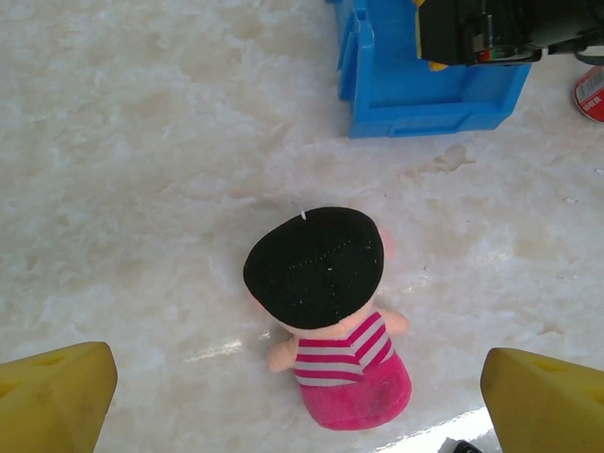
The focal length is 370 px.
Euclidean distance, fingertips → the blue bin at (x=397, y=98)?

roughly 38.1 centimetres

